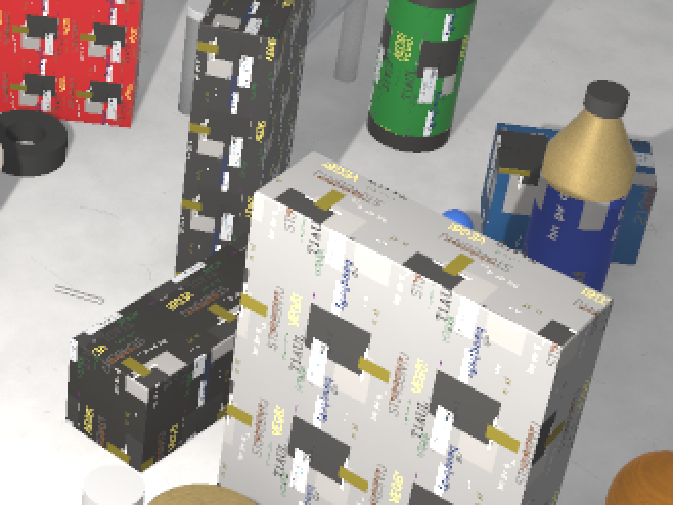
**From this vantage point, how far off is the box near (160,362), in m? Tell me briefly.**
That's 1.28 m.

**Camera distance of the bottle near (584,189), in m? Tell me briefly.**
Maybe 1.42 m.

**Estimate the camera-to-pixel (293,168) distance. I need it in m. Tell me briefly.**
Its depth is about 1.08 m.

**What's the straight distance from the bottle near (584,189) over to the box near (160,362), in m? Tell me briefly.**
Roughly 0.34 m in a straight line.

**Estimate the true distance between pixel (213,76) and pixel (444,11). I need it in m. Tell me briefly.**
0.28 m

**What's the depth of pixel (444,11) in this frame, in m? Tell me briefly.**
I'd estimate 1.57 m.

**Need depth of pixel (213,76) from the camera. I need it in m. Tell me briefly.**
It's roughly 1.35 m from the lens.

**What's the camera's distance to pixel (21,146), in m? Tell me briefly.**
1.55 m from the camera.

